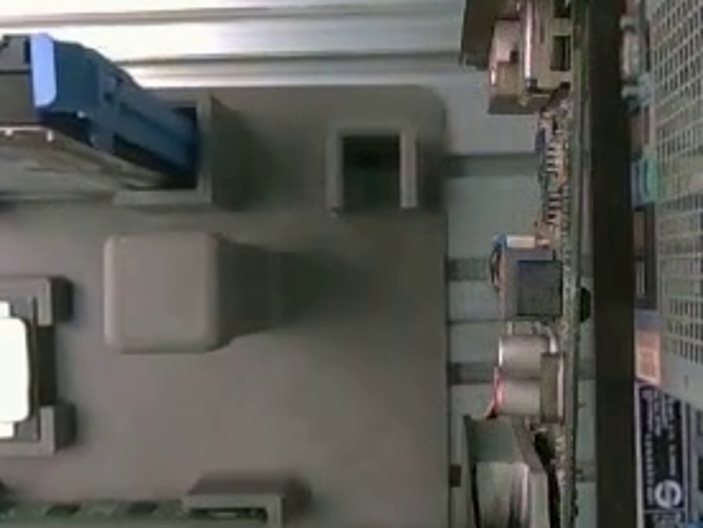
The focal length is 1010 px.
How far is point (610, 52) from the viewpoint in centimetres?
36.3

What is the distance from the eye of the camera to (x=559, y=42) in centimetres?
14.1

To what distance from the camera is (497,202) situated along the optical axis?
15.14 inches

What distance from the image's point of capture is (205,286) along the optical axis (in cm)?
24.6

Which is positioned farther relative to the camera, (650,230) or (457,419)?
(457,419)

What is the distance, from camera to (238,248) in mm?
282

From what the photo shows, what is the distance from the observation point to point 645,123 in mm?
338

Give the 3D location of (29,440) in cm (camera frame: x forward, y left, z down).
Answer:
(37.8, 11.7, 6.4)

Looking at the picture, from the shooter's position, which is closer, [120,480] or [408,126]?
[408,126]

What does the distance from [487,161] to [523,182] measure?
1.6 cm

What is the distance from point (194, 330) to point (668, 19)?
17.3cm

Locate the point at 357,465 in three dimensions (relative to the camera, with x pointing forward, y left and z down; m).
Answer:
(0.382, -0.003, 0.077)

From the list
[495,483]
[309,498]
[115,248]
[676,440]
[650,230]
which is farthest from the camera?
[309,498]

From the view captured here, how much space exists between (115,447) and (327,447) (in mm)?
80

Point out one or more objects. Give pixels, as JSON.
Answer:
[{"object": "gpu", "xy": [548, 345]}]

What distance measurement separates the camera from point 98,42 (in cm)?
40.1

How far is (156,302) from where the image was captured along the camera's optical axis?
246 mm

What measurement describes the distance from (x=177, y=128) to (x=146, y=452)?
0.425 feet
